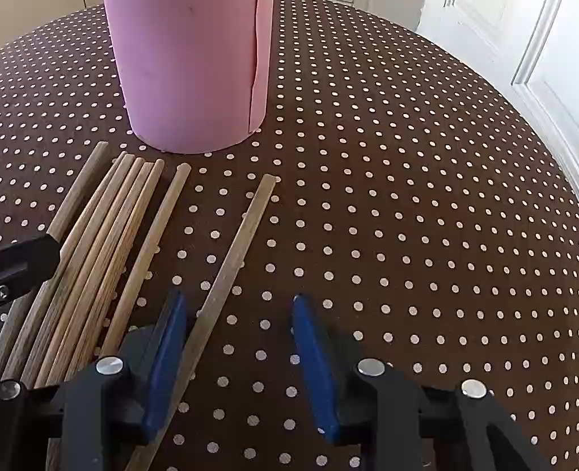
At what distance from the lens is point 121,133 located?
17.7 centimetres

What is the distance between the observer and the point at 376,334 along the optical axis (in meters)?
0.132

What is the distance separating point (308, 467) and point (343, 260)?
0.085m

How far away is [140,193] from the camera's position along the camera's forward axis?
146 millimetres

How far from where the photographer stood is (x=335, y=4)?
1.088 ft

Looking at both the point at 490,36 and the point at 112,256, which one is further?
the point at 490,36

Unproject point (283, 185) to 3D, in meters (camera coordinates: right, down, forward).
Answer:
(-0.003, -0.024, 0.168)

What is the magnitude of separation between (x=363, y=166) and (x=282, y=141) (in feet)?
0.149

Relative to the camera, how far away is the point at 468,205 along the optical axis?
0.177 m

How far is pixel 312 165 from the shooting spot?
6.98 inches

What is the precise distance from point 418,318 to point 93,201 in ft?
0.496

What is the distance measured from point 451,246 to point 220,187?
0.380ft

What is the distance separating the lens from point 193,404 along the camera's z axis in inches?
4.29

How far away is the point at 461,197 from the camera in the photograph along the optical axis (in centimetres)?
17.9

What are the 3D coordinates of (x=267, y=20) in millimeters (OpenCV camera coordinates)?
(-7, -97, 138)

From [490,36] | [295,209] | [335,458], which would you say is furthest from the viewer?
[490,36]

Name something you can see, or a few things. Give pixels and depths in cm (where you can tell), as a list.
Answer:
- pink cylindrical holder (184,43): 12.2 cm
- white door (552,43)

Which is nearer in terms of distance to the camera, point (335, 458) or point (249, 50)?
point (335, 458)
